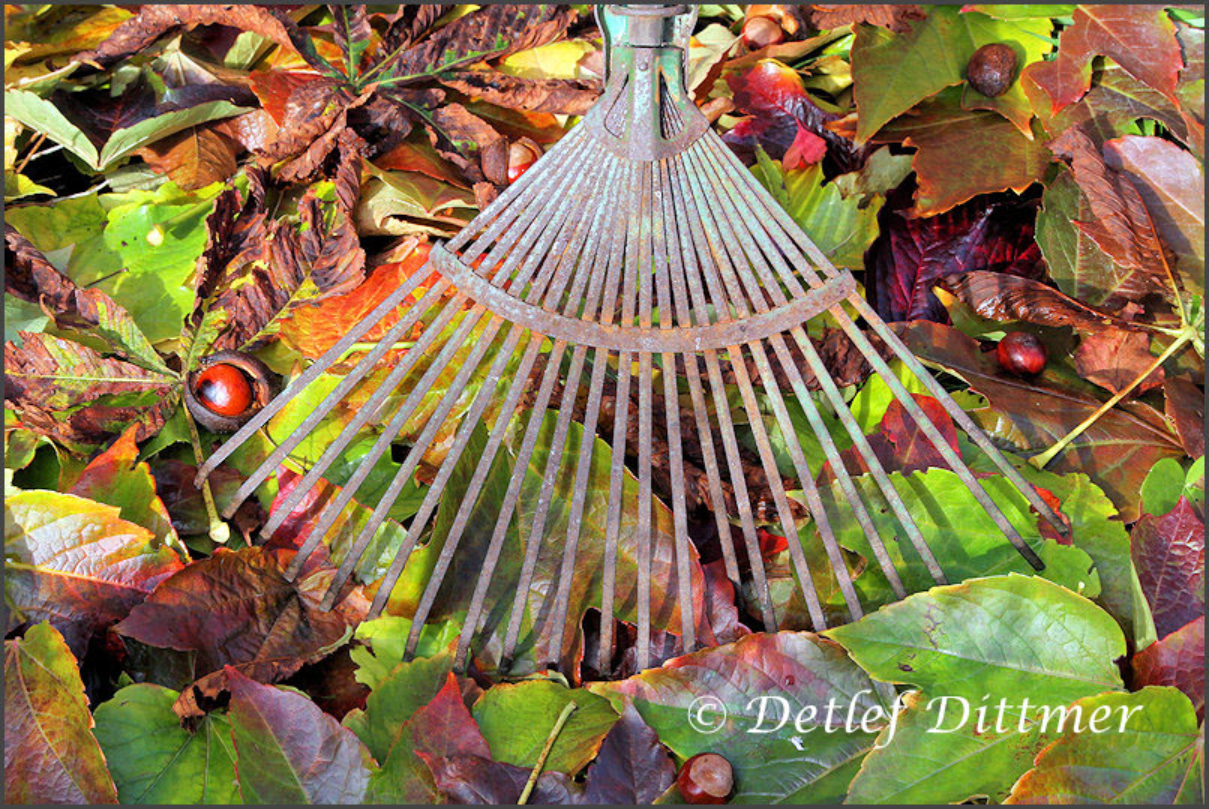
What's the length of the vector from the brown leaf @ (x=1053, y=416) to the metal rake tine @ (x=551, y=470) (centimeters)? A rough figure will do. Number only. 26
width of the chestnut shell @ (x=254, y=378) (centimeters)? A rough figure will do. Number only. 4
From end to end, how long is the green leaf @ (x=992, y=641) (centimeters)? A rough figure will do. Number only. 13
Would the fallen leaf @ (x=246, y=614) go between two walls 4 cm apart? Return a boolean. False
Report the depth value at the chestnut shell @ (x=254, y=378). Give it in centimeters. A rough figure will do. Number only. 80
